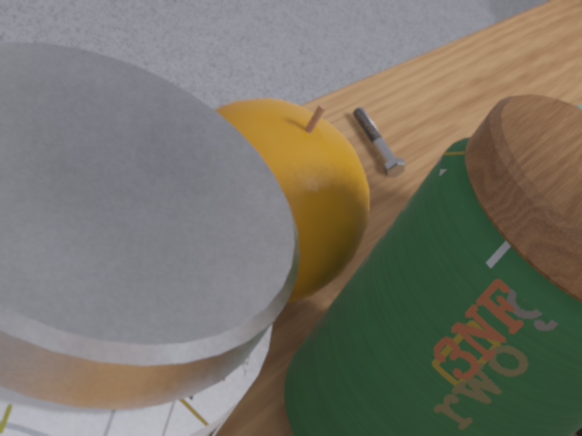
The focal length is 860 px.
How far from the camera would you say the bolt @ <379, 144> is?
=> 16.0 inches.
Estimate depth: the point at <276, 301>.
=> 5.4 inches.
Is the gap between the camera and the point at <414, 22> smaller than 200 inches? (Y/N)
=> Y.
Looking at this photo, what's the depth of the point at <183, 144>?
=> 6.0 inches.
